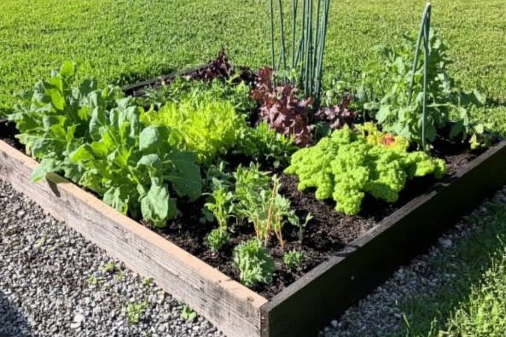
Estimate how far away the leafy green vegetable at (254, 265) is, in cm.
295.1
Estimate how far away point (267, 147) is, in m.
4.012
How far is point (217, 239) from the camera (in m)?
3.217
